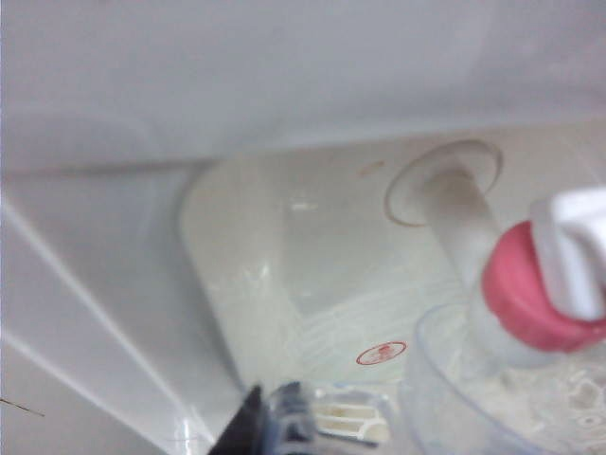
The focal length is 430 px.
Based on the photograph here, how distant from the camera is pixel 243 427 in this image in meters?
0.081
